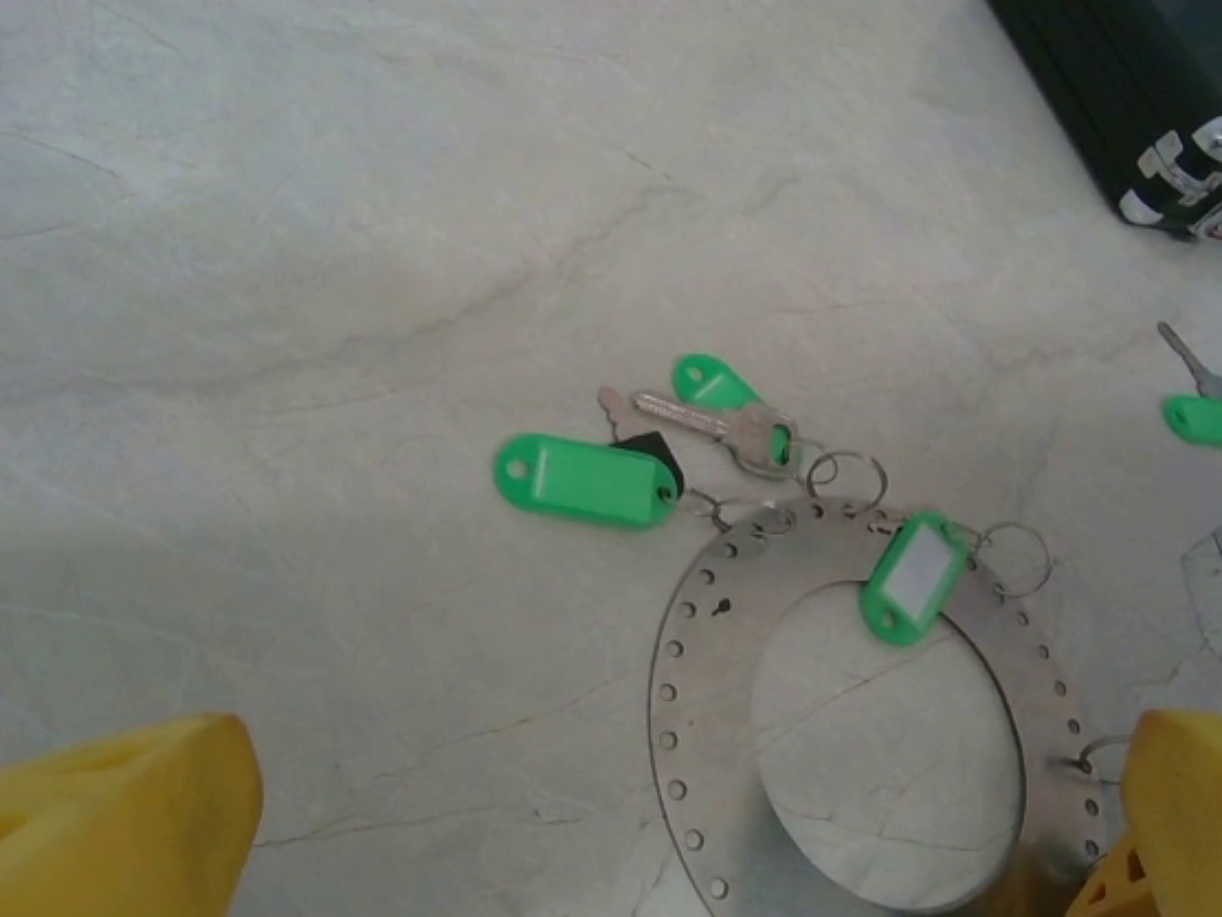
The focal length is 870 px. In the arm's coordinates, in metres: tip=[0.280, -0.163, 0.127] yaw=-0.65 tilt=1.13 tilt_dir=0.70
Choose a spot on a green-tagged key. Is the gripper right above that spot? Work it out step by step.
Green-tagged key: at (546, 476)
Where the gripper would land: (464, 899)
Offset right in the image: about 0.005 m
Offset up in the image: about 0.097 m
Image right, in the arm's axes = (cos(yaw), sin(yaw)) = (cos(-0.65), sin(-0.65)) = (0.796, -0.605)
Image up, in the arm's axes = (-sin(yaw), cos(yaw)) = (0.605, 0.796)
Move = offset right * image right + offset up * image up = 0.005 * (0.796, -0.605) + 0.097 * (0.605, 0.796) = (0.063, 0.074) m
Goal = tip + move = (0.280, -0.163) + (0.063, 0.074) = (0.343, -0.089) m
Length of the move = sqrt(0.063^2 + 0.074^2) = 0.097 m
Lined up (within 0.02 m)? 0.097 >= 0.02, so no
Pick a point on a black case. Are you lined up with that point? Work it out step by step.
Black case: at (1218, 91)
Where the gripper would land: (464, 899)
Offset right in the image: about 0.284 m
Offset up in the image: about 0.338 m
Image right, in the arm's axes = (cos(yaw), sin(yaw)) = (cos(-0.65), sin(-0.65)) = (0.796, -0.605)
Image up, in the arm's axes = (-sin(yaw), cos(yaw)) = (0.605, 0.796)
Move = offset right * image right + offset up * image up = 0.284 * (0.796, -0.605) + 0.338 * (0.605, 0.796) = (0.431, 0.097) m
Goal = tip + move = (0.280, -0.163) + (0.431, 0.097) = (0.711, -0.066) m
Length of the move = sqrt(0.431^2 + 0.097^2) = 0.442 m
Lined up (within 0.02 m)? 0.442 >= 0.02, so no
